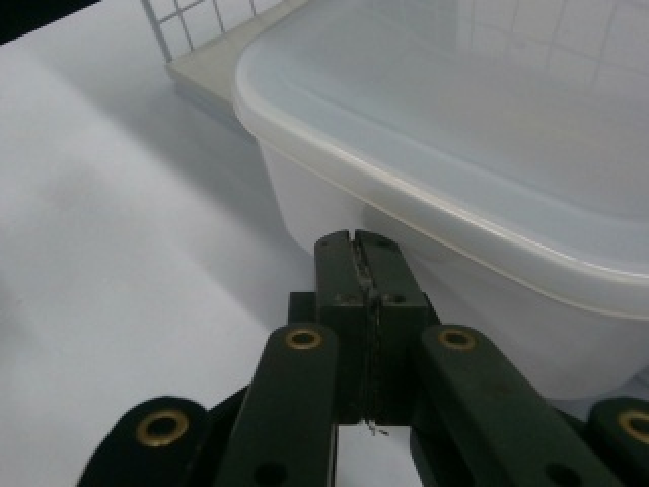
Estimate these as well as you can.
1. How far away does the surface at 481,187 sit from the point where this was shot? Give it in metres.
The estimated depth of the surface at 481,187 from the camera is 0.079 m.
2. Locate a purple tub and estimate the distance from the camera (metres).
This photo doesn't show any purple tub.
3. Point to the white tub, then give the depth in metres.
506,203, 0.090 m
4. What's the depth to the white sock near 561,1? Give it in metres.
I can't spot any white sock.
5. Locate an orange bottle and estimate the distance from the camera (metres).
The camera can't see the orange bottle from here.
